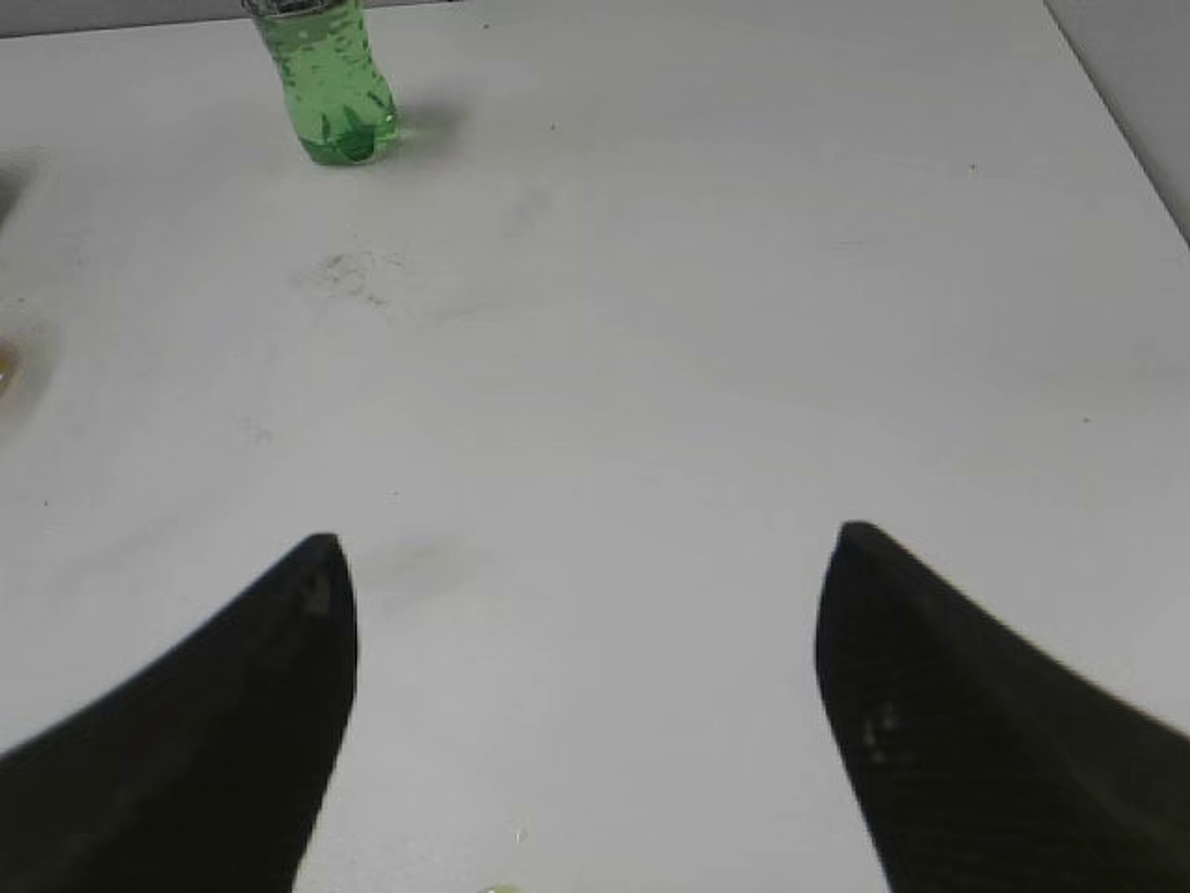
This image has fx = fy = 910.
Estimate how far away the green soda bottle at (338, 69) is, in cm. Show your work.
Physical span ≈ 5.0 cm
Edge pixels: (282, 88), (371, 59)
Span in the image = sqrt((371 - 282)^2 + (88 - 59)^2) = 94 px
Depth = focal length * physical span / span in the image = 910 * 5.0 / 94 = 48.4 cm
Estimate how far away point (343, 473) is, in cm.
41.0
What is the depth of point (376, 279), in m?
0.480
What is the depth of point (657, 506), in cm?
39.1
